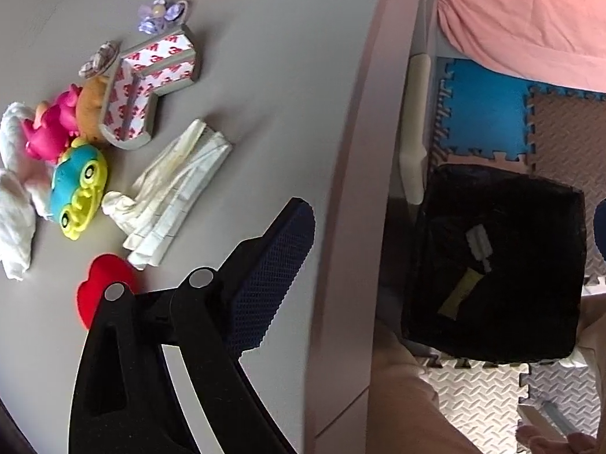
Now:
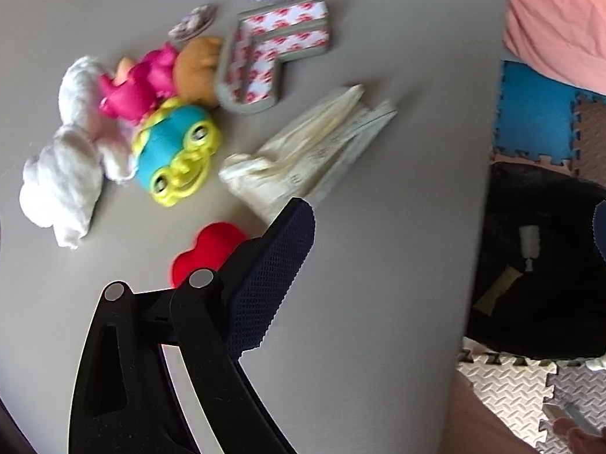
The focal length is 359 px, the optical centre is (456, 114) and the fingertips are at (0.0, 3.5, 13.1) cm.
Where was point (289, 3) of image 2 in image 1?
[157, 39]
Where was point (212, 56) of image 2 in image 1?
[100, 96]
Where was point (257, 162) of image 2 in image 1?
[121, 199]
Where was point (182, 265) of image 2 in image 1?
[83, 294]
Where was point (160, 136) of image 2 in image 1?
[62, 176]
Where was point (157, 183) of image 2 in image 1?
[63, 219]
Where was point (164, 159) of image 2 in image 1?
[67, 197]
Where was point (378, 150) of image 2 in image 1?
[224, 181]
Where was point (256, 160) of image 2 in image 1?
[122, 197]
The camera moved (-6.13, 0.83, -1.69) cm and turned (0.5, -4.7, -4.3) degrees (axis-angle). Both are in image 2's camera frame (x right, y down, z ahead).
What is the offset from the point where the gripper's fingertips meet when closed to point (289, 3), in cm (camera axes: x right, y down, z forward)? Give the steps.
Match in image 1: (157, 39)
Lens distortion: too large to triangulate
Depth ≈ 18.0 cm
Right of the camera ≈ -9.5 cm
Down from the camera ≈ -6.2 cm
From the fingertips = (right, down, depth) − fingertips = (-9.5, -6.2, 18.0) − (0.0, 3.5, 13.1) = (-9.5, -9.7, 4.9) cm
Between the fingers? no
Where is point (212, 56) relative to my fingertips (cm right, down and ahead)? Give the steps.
Match in image 1: (100, 96)
Lens distortion: too large to triangulate
Depth ≈ 16.8 cm
Right of the camera ≈ -14.0 cm
Down from the camera ≈ -3.3 cm
From the fingertips = (right, down, depth) − fingertips = (-14.0, -3.3, 16.8) − (0.0, 3.5, 13.1) = (-14.0, -6.8, 3.7) cm
Between the fingers? no
